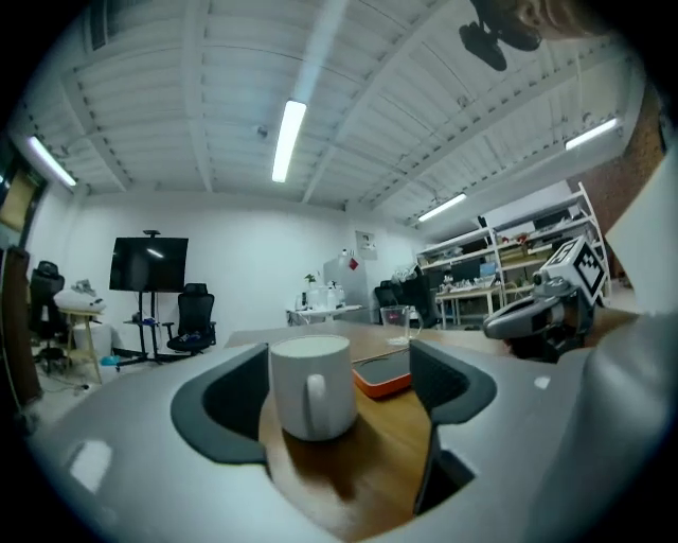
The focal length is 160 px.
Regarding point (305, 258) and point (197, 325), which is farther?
point (305, 258)

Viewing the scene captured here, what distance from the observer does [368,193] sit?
125.39 inches

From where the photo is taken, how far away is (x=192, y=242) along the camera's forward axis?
6.386 feet

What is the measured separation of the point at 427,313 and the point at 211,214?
3543 millimetres

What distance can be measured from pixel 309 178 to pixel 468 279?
11.098ft

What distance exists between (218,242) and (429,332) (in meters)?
2.866

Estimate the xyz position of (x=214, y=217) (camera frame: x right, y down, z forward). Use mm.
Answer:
(-2092, -838, 2186)

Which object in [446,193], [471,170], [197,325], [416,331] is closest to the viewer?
[416,331]

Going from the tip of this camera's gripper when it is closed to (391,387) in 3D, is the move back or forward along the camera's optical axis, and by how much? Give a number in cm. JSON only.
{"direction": "forward", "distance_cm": 8.9}

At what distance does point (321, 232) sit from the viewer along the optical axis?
10.079ft

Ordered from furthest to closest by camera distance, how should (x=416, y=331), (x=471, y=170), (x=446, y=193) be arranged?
(x=446, y=193)
(x=471, y=170)
(x=416, y=331)

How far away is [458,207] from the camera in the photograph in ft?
11.211

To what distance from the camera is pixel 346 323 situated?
85.5cm

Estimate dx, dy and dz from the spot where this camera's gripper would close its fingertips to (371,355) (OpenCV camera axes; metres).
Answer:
(0.067, 0.162, 0.251)

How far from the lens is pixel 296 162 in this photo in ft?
7.229

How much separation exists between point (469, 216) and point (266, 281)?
15.236 ft

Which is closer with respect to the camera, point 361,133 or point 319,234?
point 361,133

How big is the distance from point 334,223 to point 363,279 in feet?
4.709

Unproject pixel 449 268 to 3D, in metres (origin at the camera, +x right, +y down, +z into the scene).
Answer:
(2.530, 0.011, 3.302)

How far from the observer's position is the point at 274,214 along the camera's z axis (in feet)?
8.910

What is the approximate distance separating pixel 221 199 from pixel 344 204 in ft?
8.158

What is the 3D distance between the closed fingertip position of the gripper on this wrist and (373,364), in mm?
218

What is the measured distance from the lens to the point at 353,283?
7.884 feet

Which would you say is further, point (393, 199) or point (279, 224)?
point (393, 199)

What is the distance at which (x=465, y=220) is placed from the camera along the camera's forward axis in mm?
3347

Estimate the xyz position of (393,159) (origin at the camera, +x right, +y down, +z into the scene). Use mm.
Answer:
(855, -1766, 2235)

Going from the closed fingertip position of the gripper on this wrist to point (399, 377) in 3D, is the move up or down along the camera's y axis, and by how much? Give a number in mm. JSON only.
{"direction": "down", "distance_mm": 113}
